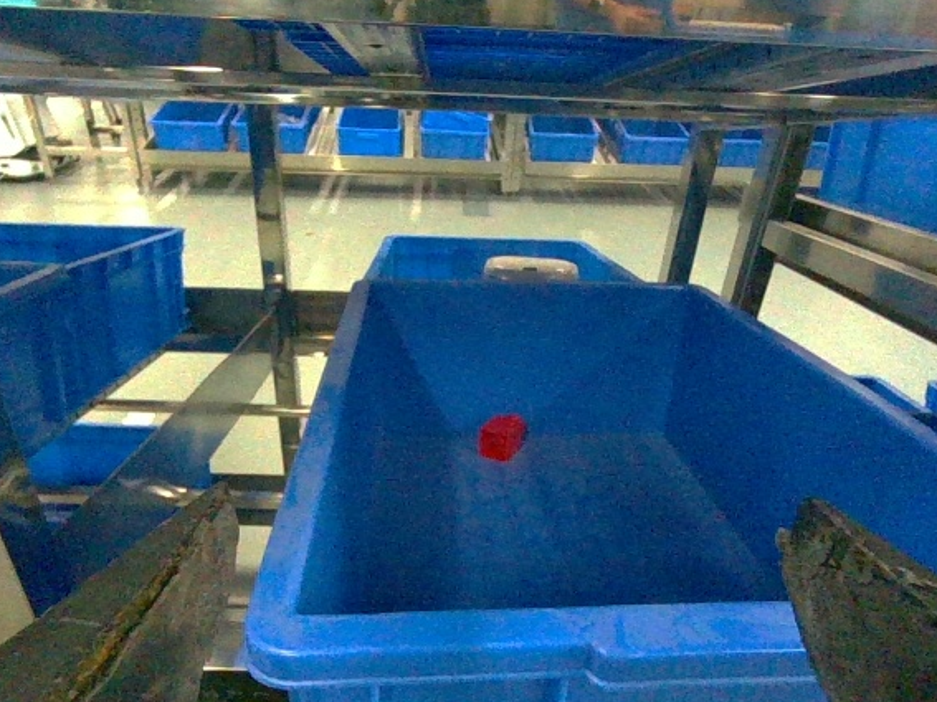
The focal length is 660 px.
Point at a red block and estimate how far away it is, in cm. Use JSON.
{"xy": [503, 435], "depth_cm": 66.3}
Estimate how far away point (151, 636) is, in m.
0.074
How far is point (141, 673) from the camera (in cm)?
7.3
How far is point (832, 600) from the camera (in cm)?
8.8
